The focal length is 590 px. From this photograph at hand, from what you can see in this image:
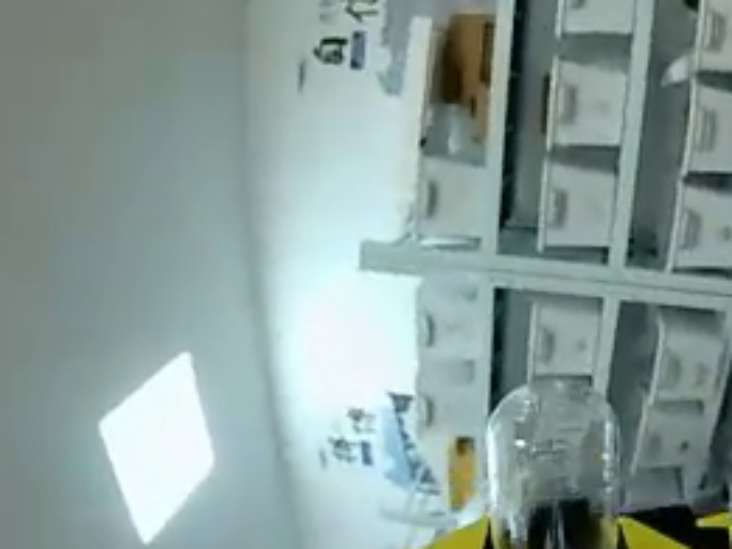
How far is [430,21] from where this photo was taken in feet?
6.032

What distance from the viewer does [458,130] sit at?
7.047 feet

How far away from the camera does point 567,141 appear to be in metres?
1.698

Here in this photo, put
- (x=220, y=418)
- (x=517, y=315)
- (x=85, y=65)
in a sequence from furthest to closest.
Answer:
1. (x=220, y=418)
2. (x=517, y=315)
3. (x=85, y=65)

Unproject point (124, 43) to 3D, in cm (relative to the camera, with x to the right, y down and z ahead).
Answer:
(-93.7, -81.8, 193.2)

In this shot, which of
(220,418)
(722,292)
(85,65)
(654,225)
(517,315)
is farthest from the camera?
(220,418)

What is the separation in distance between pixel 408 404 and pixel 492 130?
5.061ft

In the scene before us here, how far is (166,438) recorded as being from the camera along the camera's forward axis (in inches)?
92.67

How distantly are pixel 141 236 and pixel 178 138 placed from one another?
16.55 inches

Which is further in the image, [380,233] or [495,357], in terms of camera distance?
[380,233]

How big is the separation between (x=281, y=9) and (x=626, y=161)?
5.504ft

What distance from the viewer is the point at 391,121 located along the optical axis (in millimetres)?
2428

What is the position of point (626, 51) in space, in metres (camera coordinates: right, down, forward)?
(0.781, -0.728, 1.656)

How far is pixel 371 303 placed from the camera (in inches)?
107.76

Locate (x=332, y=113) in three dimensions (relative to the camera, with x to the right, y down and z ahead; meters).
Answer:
(-0.172, -0.691, 2.524)

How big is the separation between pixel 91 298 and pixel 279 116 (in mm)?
1163

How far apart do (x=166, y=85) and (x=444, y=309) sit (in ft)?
4.636

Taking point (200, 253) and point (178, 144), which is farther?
point (200, 253)

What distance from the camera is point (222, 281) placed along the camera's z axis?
2771 mm

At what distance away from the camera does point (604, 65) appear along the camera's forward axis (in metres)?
1.661

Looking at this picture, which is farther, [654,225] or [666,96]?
[654,225]

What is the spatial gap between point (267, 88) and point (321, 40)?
33.7 cm

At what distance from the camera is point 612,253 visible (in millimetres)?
1751
